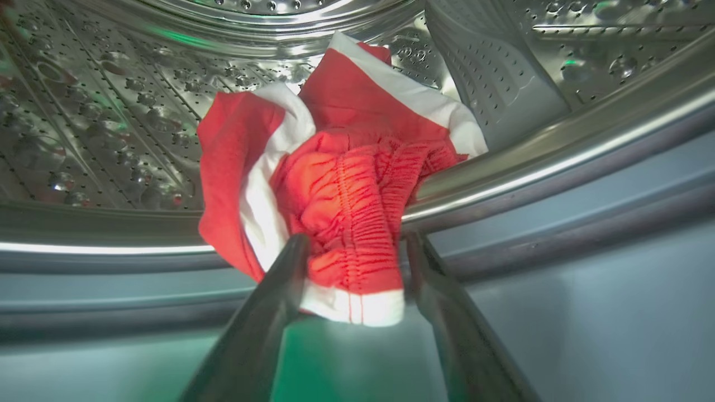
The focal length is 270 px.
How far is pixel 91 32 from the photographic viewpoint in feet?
0.805

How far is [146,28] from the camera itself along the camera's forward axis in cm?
27.1

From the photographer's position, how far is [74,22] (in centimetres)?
23.9

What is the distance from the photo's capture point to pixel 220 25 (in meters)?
0.290
